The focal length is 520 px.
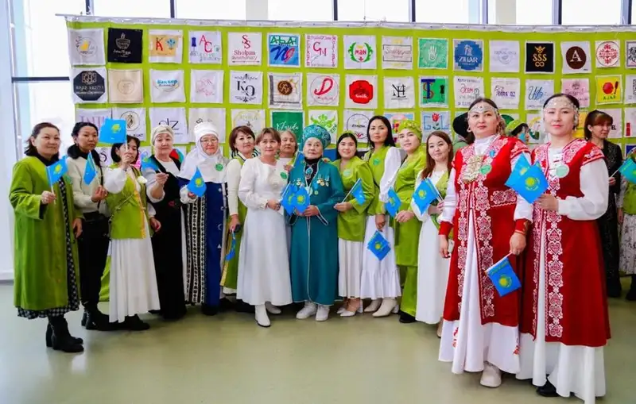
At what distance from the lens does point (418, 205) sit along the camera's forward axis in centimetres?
343

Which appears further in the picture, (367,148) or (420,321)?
(367,148)

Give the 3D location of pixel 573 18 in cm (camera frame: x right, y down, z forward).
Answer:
(301, -216, 607)

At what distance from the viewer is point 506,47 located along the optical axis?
5.25 metres

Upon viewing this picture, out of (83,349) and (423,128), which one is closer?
(83,349)

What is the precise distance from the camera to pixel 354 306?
4195 mm

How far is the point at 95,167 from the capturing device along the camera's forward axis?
3.47m

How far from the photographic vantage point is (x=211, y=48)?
16.3ft

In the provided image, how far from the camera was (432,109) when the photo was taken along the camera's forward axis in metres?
5.20

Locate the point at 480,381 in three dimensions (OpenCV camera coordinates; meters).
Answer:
(0.89, 0.99, 2.83)

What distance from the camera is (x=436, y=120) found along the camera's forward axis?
5.21 m

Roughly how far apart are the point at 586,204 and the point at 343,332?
195 centimetres

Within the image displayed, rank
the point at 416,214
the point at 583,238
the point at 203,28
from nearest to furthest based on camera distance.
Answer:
1. the point at 583,238
2. the point at 416,214
3. the point at 203,28

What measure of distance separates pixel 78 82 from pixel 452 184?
143 inches

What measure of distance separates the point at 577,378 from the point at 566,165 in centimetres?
107

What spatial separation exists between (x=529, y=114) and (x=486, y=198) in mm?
3082

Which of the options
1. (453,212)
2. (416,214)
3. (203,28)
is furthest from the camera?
(203,28)

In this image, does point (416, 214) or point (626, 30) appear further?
point (626, 30)

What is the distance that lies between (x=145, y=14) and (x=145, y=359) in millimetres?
3971

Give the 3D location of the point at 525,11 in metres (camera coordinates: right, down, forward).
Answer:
(2.42, -2.23, 6.02)

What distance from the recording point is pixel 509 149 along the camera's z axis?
8.73ft

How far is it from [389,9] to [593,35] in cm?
216

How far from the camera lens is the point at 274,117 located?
5055 millimetres
